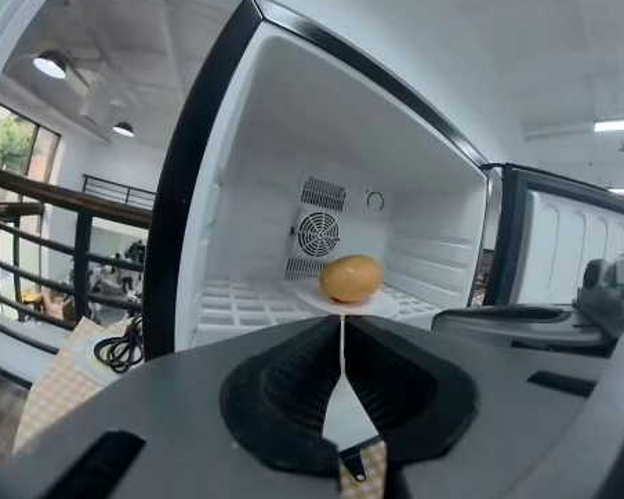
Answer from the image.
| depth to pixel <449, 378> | 2.1 inches. |
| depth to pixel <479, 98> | 58.3 inches. |
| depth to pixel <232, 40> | 3.7 inches. |
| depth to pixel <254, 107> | 8.2 inches. |
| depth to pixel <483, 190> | 10.3 inches. |
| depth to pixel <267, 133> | 11.2 inches. |
